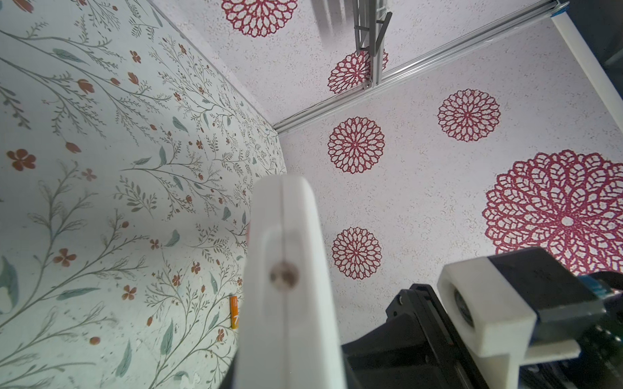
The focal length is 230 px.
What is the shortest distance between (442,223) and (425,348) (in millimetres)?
705

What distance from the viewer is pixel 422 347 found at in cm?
16.1

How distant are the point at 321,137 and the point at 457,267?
83.7 centimetres

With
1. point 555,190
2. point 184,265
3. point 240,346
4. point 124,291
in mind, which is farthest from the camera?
point 555,190

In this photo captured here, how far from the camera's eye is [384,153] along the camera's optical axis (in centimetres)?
85.0

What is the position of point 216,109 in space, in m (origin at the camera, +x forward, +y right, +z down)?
(0.479, -0.213, -0.176)

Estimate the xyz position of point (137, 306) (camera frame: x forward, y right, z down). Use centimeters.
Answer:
(21.2, -17.5, 10.6)

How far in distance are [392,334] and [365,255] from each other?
68.3 centimetres

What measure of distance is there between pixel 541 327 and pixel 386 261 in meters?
0.742

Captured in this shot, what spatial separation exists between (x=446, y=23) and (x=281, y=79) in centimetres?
52.2

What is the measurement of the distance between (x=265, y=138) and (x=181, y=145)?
0.418 m

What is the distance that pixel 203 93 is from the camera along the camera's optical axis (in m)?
0.447

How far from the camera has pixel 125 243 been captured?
0.217 m

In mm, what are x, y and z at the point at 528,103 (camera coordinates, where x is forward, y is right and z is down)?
(754, 654, -261)

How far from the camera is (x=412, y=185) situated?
813 millimetres

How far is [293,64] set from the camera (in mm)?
680

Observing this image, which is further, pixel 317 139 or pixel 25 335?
pixel 317 139

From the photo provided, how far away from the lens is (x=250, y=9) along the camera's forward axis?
490 millimetres

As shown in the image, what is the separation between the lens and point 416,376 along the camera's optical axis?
14.4 cm

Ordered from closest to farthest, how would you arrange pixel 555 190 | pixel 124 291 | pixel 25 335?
pixel 25 335
pixel 124 291
pixel 555 190

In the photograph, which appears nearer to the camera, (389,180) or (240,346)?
(240,346)

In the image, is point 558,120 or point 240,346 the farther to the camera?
point 558,120

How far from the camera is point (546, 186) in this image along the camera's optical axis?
71.7cm
